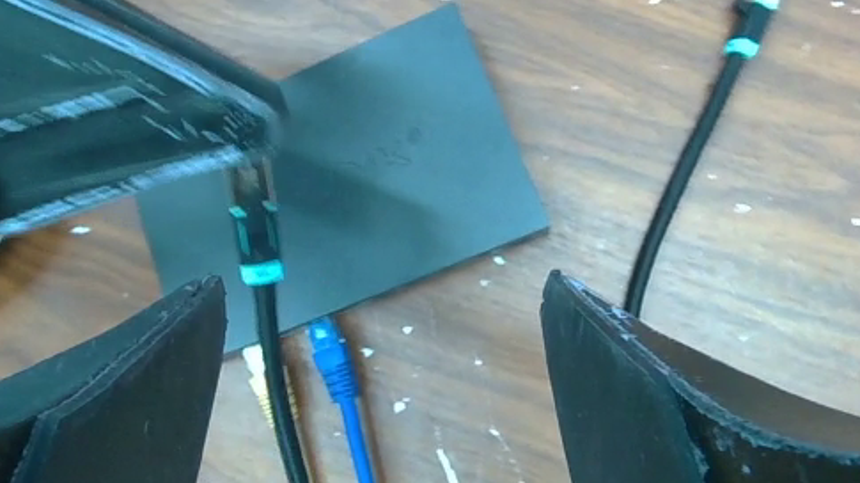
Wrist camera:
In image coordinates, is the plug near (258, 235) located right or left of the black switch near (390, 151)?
left
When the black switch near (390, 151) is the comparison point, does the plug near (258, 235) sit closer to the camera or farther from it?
closer
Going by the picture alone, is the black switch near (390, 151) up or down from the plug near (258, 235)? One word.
up
